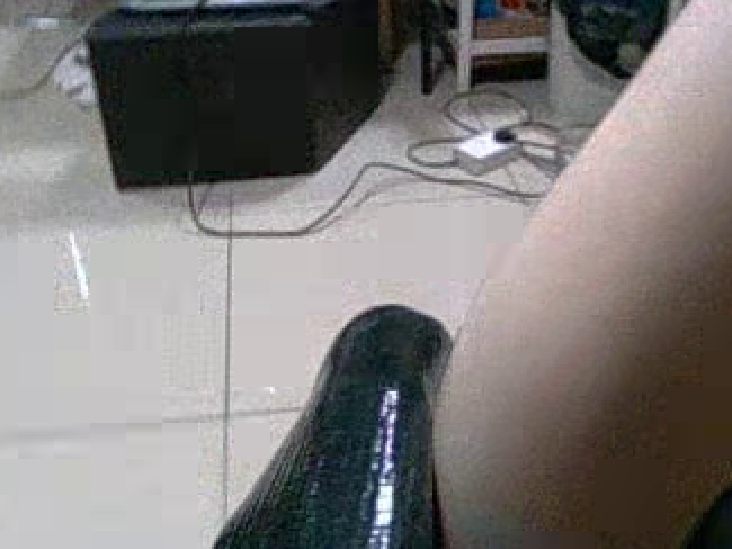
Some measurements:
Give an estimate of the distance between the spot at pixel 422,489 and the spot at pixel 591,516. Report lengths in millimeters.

Approximately 12 millimeters.

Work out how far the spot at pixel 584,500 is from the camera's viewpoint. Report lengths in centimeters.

Approximately 6.0 centimeters.

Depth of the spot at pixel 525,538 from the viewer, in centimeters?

Approximately 6.4 centimeters.

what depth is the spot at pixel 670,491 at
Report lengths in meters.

Approximately 0.060 meters.

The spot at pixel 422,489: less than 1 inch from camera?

Nope.

